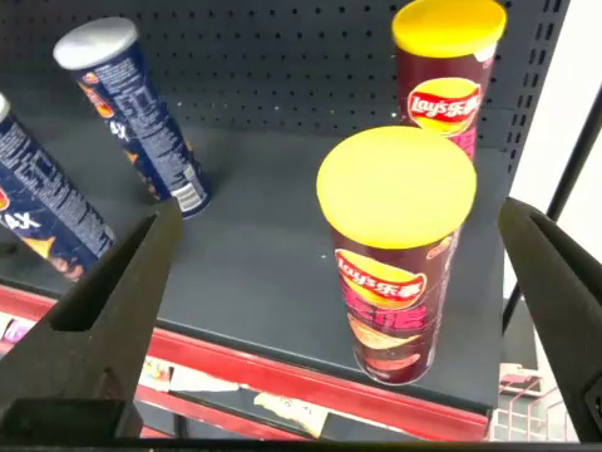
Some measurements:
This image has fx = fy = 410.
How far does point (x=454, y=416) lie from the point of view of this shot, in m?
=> Roughly 0.301 m
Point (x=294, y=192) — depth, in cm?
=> Roughly 47.3 cm
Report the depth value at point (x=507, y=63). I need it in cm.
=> Roughly 40.6 cm
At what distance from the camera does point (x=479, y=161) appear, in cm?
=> Roughly 45.0 cm
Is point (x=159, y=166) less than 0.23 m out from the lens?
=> Nope
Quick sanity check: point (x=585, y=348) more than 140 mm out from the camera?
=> Nope
